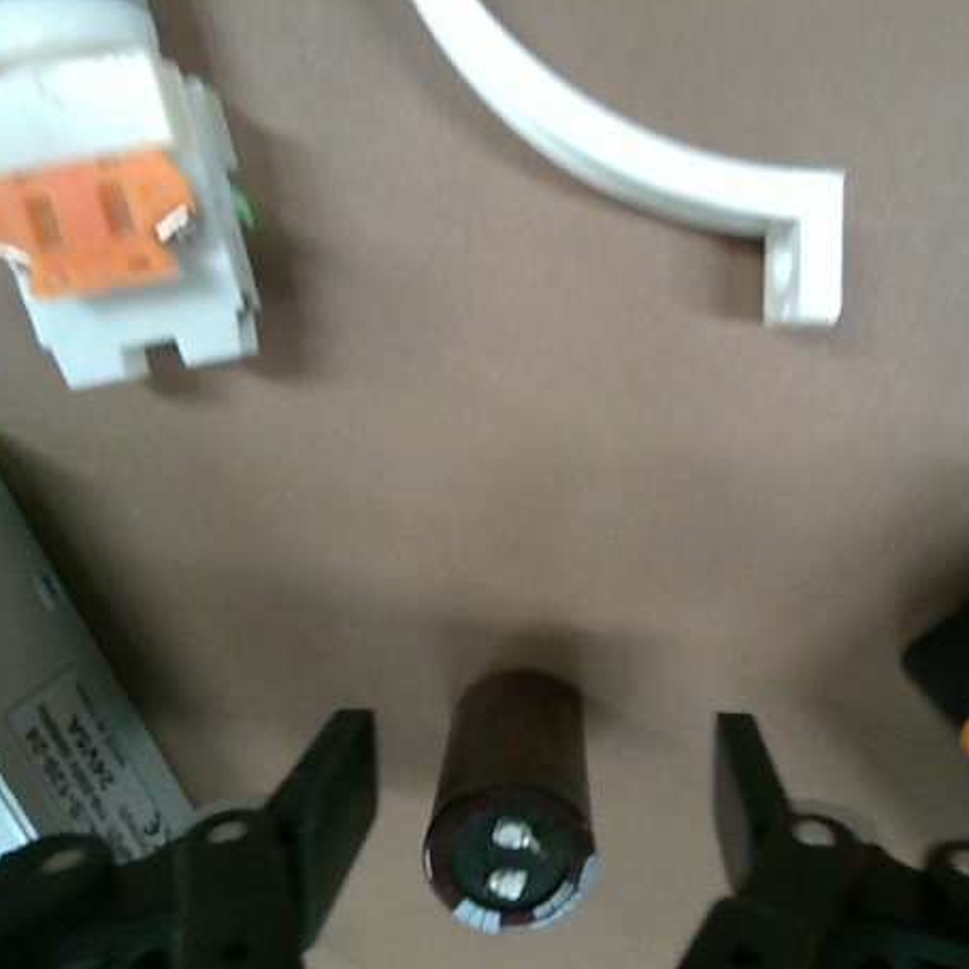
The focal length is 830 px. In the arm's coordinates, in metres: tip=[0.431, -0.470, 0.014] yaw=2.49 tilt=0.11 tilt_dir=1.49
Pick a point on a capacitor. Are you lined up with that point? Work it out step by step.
Capacitor: pixel (510, 852)
Going straight down, the gripper lands at: (542, 779)
Error right in the image ≈ -0.005 m
Error up in the image ≈ 0.005 m (measured in the arm's xy plane; from this camera angle, the point appears below the landing spot)
Image right, in the arm's axes = (cos(yaw), sin(yaw)) = (cos(2.49), sin(2.49)) = (-0.795, 0.606)
Image up, in the arm's axes = (-sin(yaw), cos(yaw)) = (-0.606, -0.795)
Move = error right × image right + error up × image up = -0.005 × (-0.795, 0.606) + 0.005 × (-0.606, -0.795) = (0.001, -0.007) m
New position = tip + move = (0.431, -0.470) + (0.001, -0.007) = (0.432, -0.477) m
Length of the move = √(0.001² + (-0.007)²) = 0.007 m
Lined up (within 0.02 m)? 0.007 < 0.02, so yes
